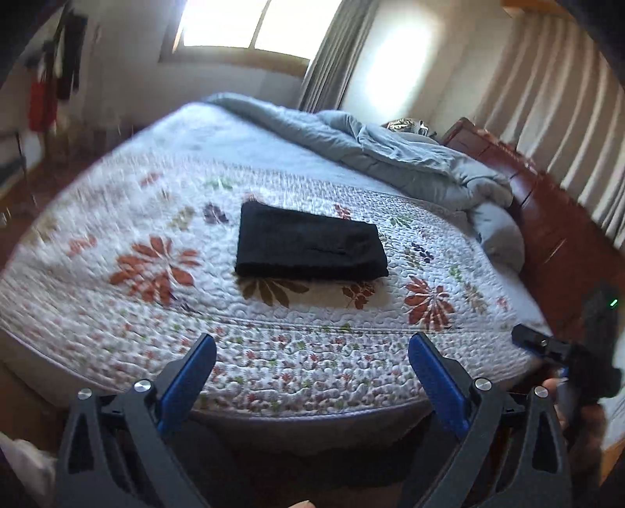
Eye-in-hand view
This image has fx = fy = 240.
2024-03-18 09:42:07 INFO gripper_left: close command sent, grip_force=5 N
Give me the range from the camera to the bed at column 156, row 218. The depth is 444 mm.
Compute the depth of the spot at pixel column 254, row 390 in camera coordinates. About 293 mm.
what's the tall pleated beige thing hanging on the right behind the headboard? a curtain
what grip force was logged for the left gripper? 5 N
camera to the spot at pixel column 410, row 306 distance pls Somewhere near 513 mm.
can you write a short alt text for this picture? a robot's grippers reach toward a folded dark cloth lying on a bed with a flowery cover.
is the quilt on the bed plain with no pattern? no, the quilt has a floral pattern on it.
